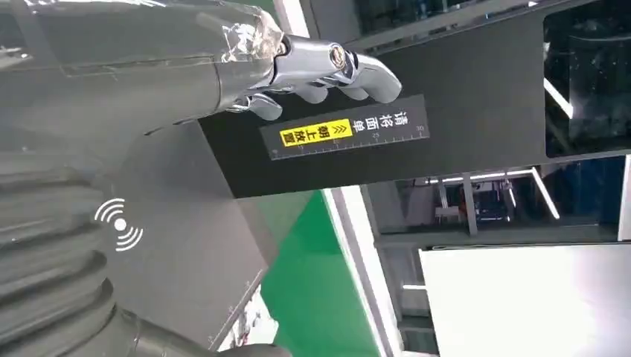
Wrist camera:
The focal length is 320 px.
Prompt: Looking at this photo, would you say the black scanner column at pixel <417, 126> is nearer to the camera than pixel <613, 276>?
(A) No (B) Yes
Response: (B)

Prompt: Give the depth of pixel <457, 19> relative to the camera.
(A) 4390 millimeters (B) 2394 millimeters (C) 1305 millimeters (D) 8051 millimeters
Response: (B)

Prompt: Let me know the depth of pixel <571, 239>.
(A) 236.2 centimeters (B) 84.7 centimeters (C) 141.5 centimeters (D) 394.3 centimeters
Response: (A)

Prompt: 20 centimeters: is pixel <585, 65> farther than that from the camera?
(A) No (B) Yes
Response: (B)

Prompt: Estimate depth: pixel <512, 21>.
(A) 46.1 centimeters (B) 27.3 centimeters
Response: (B)

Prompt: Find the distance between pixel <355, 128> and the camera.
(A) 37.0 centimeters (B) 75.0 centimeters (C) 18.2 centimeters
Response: (A)

